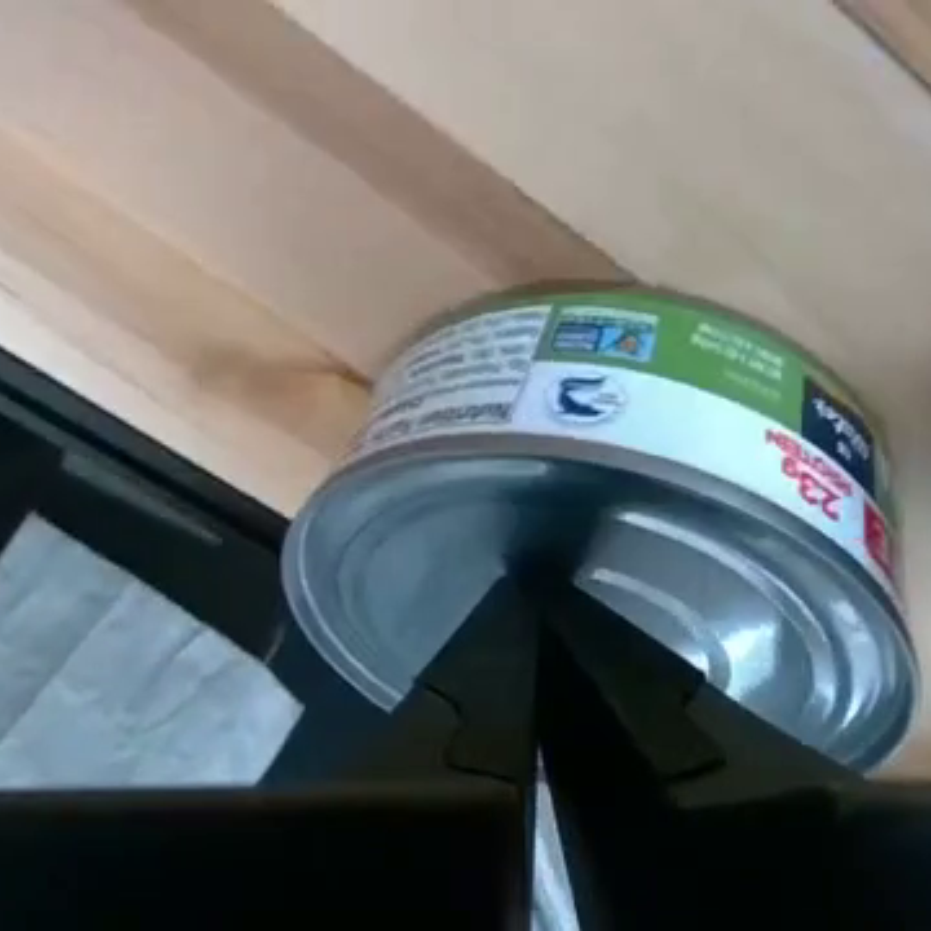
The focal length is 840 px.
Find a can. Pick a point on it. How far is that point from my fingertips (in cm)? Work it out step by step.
Where the fingertips would meet: pixel (545, 612), depth: about 10.9 cm
Can: pixel (614, 438), depth: about 9.4 cm
Forward = object depth - fingertip depth = 9.4 - 10.9 = -1.5 cm
Right of the fingertips: about 0.6 cm
Down from the fingertips: about -2.2 cm
Distance = sqrt(forward^2 + right^2 + down^2) = sqrt((-1.5)^2 + 0.6^2 + (-2.2)^2) = 2.7 cm
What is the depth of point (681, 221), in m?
0.103
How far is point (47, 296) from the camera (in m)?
0.145
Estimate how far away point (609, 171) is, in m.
0.100
